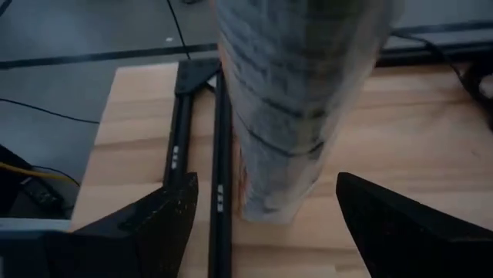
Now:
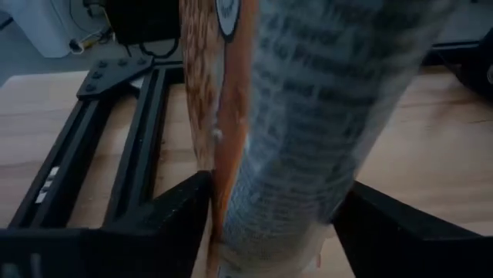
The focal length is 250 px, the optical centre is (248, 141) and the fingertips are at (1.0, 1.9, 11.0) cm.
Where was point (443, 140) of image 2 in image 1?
[431, 135]
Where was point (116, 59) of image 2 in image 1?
[194, 61]
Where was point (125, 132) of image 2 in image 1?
[211, 121]
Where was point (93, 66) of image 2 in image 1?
[180, 66]
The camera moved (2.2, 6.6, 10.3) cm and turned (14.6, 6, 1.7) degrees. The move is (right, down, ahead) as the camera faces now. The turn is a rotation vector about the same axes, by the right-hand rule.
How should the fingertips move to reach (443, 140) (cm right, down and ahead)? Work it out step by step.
In image 1: (431, 135)
Lens distortion: small
With the camera's turn undone = (431, 135) rotated by (-14.6, -6, -1.7) degrees = (398, 193)
Parallax in y = 193 - 140 = 53 px
Pixels from centre = 193 - 141 = 52 px
Depth = (focal length * move down - pixels from centre * move ahead) / parallax = (250 * 6.6 - 52 * 10.3) / 53 = (1650 - 535.6) / 53 = 1114.4 / 53 = 21.0 cm
Right of the camera: about 16.6 cm
Down from the camera: about -0.1 cm
Offset = (right, down, depth) - fingertips = (16.6, -0.1, 21.0) - (1.0, 1.9, 11.0) = (15.6, -2.0, 10.0) cm
Between the fingers? no
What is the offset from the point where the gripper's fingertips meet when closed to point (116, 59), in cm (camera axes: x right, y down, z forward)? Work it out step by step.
In image 1: (194, 61)
Lens distortion: small
With the camera's turn undone = (194, 61) rotated by (-14.6, -6, -1.7) degrees = (168, 128)
Parallax in y = 128 - 59 = 69 px
Pixels from centre = 128 - 141 = -13 px
Depth = (focal length * move down - pixels from centre * move ahead) / parallax = (250 * 6.6 - (-13) * 10.3) / 69 = (1650 - (-133.9)) / 69 = 1783.9 / 69 = 25.9 cm
Right of the camera = (x - centre x) * depth / focal length = (116 - 248) * 25.9 / 250 = -13.7 cm
Down from the camera = (y - centre y) * depth / focal length = (59 - 141) * 25.9 / 250 = -8.5 cm
Offset = (right, down, depth) - fingertips = (-13.7, -8.5, 25.9) - (1.0, 1.9, 11.0) = (-14.7, -10.4, 14.9) cm
Between the fingers? no
